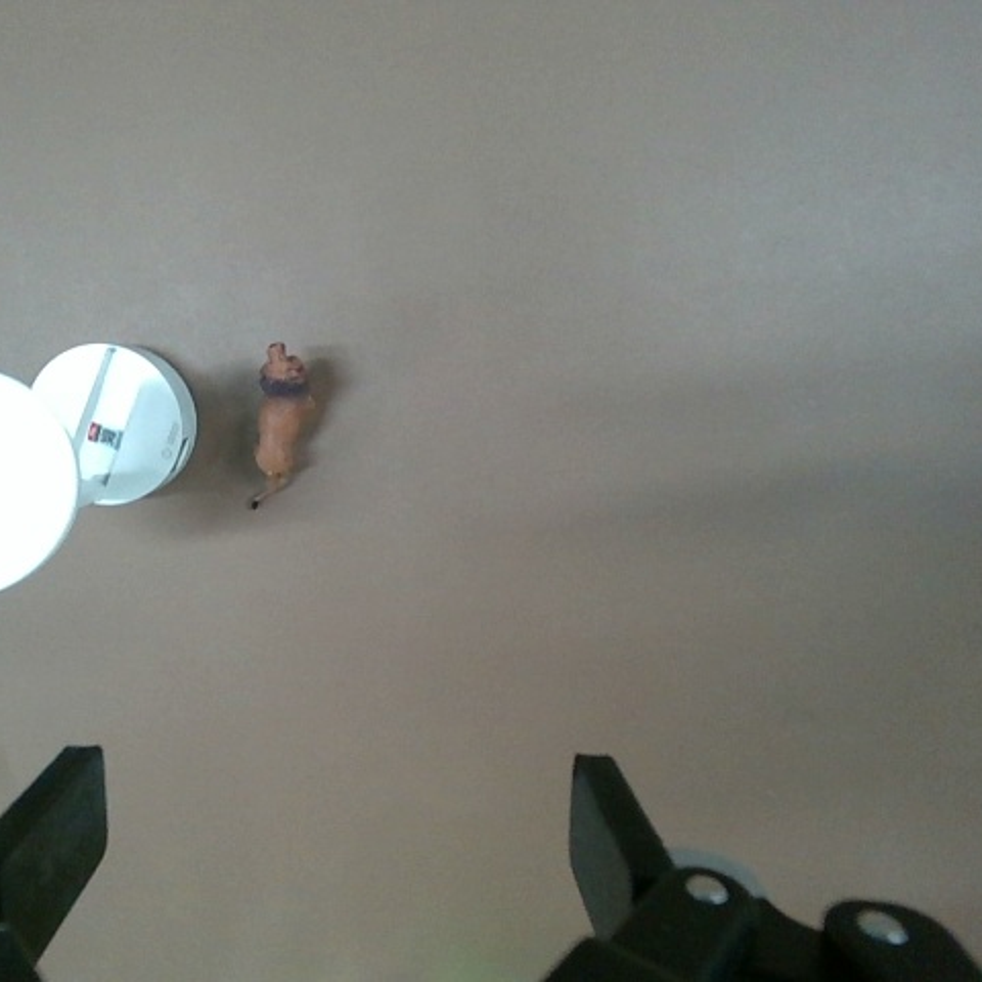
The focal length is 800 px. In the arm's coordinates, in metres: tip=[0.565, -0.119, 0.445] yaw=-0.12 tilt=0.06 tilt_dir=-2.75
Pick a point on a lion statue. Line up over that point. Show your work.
Lion statue: at (283, 420)
Going straight down, the gripper lands at: (407, 511)
Gap right in the image ≈ -0.082 m
Gap up in the image ≈ 0.073 m
Image right, in the arm's axes = (cos(yaw), sin(yaw)) = (cos(-0.12), sin(-0.12)) = (0.993, -0.120)
Image up, in the arm's axes = (-sin(yaw), cos(yaw)) = (0.120, 0.993)
Move = gap right · image right + gap up · image up = -0.082 · (0.993, -0.120) + 0.073 · (0.120, 0.993) = (-0.073, 0.082) m
Target = tip + move = (0.565, -0.119) + (-0.073, 0.082) = (0.492, -0.037) m
Distance to move = √((-0.073)² + 0.082²) = 0.110 m
Lined up before the move (within 0.02 m)? 0.110 ≥ 0.02, so no
